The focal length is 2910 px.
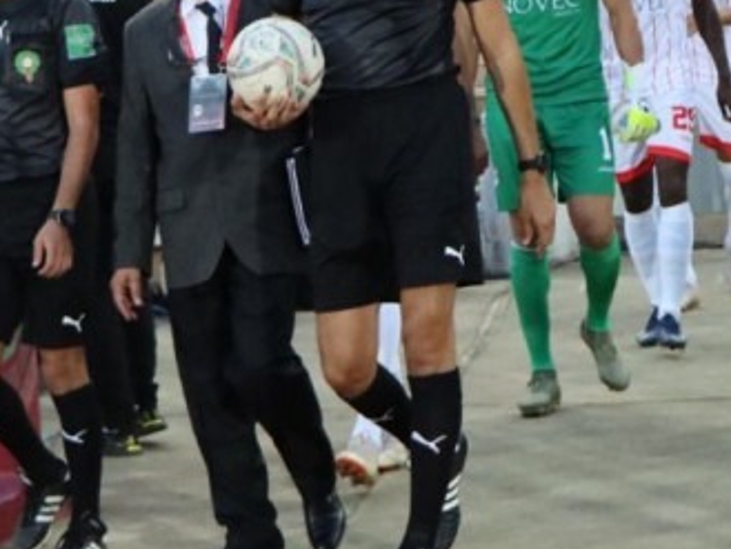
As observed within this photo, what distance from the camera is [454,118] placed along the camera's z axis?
750cm

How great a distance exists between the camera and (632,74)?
11.2 metres

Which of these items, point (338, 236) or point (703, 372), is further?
point (703, 372)

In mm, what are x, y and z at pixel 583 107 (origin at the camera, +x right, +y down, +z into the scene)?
(770, -589, 10256)

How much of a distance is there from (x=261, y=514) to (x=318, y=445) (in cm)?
27

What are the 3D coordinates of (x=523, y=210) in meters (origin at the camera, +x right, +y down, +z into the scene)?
(0.41, -0.17, 7.62)

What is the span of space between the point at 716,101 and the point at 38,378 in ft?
12.2

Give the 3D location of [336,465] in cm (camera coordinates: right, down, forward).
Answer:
(-9, 60, 917)

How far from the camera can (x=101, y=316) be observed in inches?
396

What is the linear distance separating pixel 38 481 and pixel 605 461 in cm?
188

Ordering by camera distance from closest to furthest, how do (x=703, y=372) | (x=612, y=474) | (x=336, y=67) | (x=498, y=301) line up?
(x=336, y=67) → (x=612, y=474) → (x=703, y=372) → (x=498, y=301)

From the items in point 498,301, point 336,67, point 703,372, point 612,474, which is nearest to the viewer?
point 336,67

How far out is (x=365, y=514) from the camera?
8931 mm

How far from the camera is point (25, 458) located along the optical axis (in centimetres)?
877

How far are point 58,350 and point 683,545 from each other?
1.91 metres

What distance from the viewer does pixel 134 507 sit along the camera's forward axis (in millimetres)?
9424

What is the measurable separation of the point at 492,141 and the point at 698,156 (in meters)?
5.66

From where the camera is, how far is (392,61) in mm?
7441

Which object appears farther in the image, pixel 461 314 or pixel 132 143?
pixel 461 314

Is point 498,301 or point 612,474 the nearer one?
point 612,474

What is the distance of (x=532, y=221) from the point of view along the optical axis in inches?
299

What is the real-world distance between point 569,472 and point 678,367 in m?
2.02

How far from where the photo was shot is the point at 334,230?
7.49 meters
